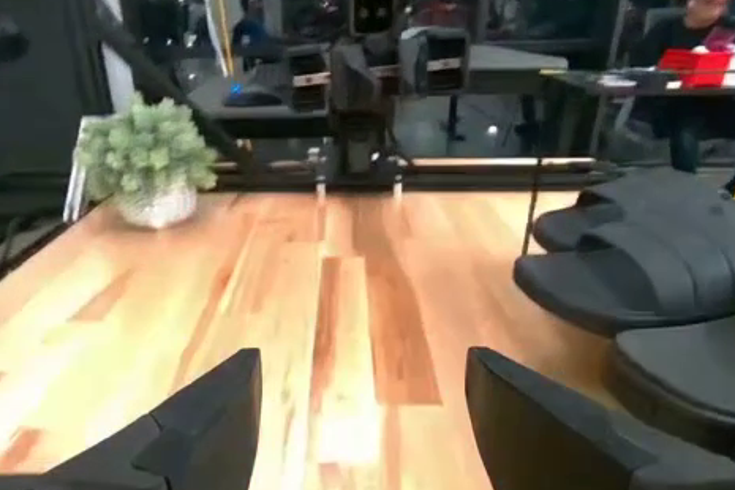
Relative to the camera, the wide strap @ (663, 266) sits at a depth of thirty centimetres.
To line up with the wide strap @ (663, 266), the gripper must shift right.
